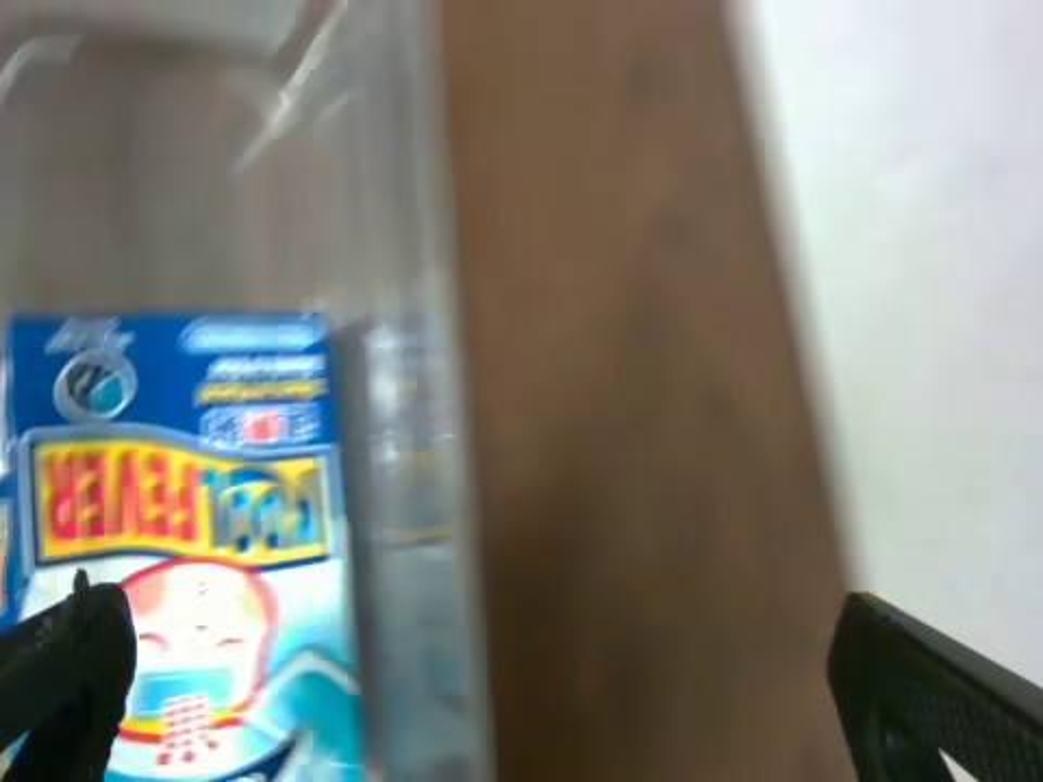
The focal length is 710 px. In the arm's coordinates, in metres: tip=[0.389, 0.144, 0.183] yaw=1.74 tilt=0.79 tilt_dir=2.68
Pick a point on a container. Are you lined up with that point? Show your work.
Container: pixel (155, 159)
Where the gripper would land if lowered straight down: (231, 566)
Error right in the picture ~ -0.034 m
Error up in the picture ~ 0.148 m
Picture right, in the arm's axes = (cos(yaw), sin(yaw)) = (cos(1.74), sin(1.74)) = (-0.168, 0.986)
Picture up, in the arm's axes = (-sin(yaw), cos(yaw)) = (-0.986, -0.168)
Move = error right * picture right + error up * picture up = -0.034 * (-0.168, 0.986) + 0.148 * (-0.986, -0.168) = (-0.140, -0.058) m
Goal = tip + move = (0.389, 0.144) + (-0.140, -0.058) = (0.249, 0.086) m
Distance to move = sqrt((-0.140)**2 + (-0.058)**2) = 0.152 m
Lined up (within 0.02 m)? 0.152 >= 0.02, so no
